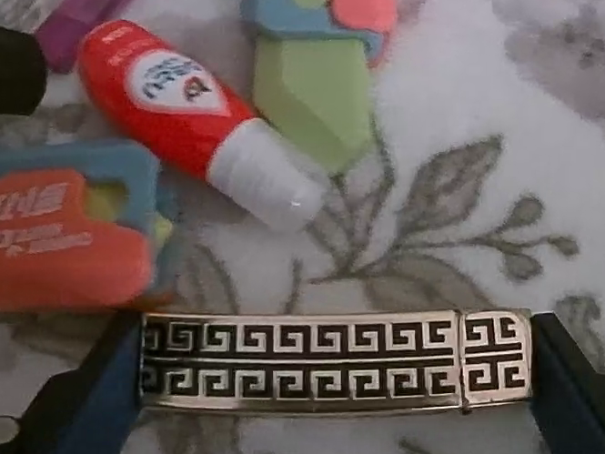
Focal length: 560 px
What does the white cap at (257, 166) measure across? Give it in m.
0.017 meters
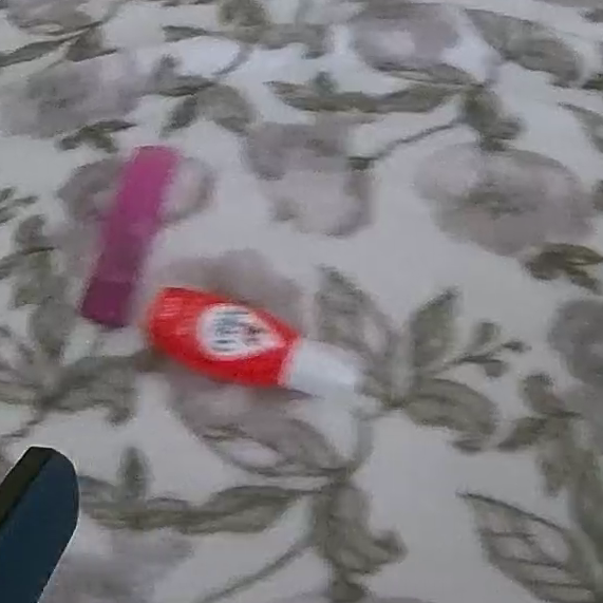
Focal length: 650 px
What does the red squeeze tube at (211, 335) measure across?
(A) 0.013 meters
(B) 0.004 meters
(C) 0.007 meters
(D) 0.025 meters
(D) 0.025 meters
